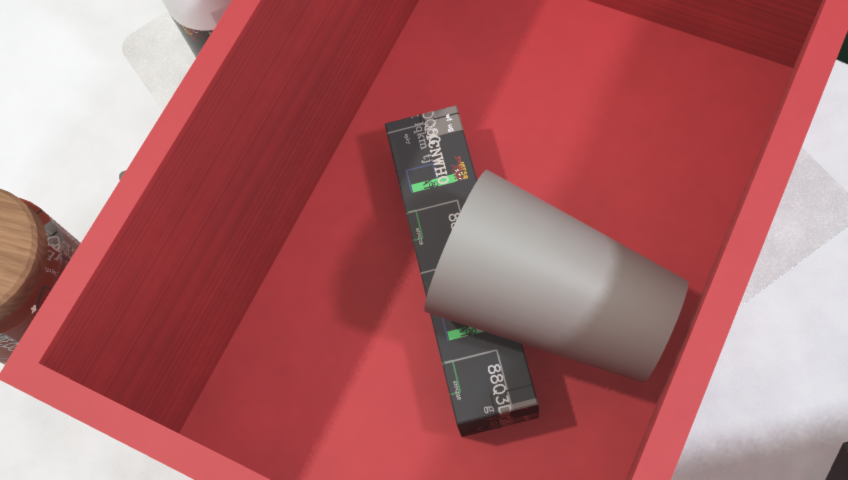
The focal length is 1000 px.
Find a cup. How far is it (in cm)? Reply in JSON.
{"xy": [553, 283], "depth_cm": 47.0}
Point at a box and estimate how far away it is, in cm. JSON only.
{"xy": [432, 213], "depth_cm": 56.1}
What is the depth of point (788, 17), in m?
0.570
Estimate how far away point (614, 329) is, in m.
0.471
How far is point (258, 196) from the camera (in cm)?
54.5
